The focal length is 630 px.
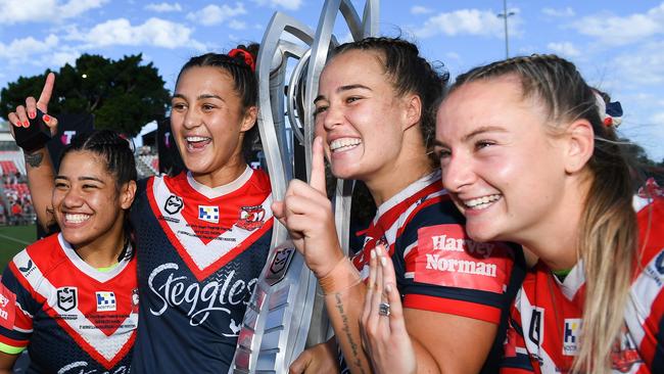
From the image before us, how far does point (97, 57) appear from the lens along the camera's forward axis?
49438 mm

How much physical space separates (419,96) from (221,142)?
0.93m

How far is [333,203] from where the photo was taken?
2.52 metres

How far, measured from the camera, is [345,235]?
7.91 feet

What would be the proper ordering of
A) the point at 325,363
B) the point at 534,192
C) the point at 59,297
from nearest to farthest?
the point at 534,192 < the point at 325,363 < the point at 59,297

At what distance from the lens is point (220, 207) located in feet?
8.71

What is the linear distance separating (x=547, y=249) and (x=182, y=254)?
4.94ft

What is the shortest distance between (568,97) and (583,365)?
65cm

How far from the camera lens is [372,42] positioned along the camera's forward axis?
2117 mm

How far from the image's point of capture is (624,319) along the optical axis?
140cm

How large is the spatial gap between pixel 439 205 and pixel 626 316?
0.57 meters

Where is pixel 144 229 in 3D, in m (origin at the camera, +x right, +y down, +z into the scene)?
(-0.79, 0.18, 2.63)

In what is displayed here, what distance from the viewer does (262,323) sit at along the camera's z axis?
2283mm

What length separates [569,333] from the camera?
62.3 inches

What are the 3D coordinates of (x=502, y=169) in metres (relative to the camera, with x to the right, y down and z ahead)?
(0.40, -0.04, 1.48)

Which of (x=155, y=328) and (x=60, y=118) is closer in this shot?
(x=155, y=328)

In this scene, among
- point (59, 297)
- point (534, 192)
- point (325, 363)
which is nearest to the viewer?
point (534, 192)

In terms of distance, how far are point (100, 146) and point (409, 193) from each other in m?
1.47

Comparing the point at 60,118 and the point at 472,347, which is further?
the point at 60,118

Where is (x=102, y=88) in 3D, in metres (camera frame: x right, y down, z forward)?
(-17.68, -7.60, 48.25)

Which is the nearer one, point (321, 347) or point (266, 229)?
point (321, 347)

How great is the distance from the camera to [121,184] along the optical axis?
2729 mm

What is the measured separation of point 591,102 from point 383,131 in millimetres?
628
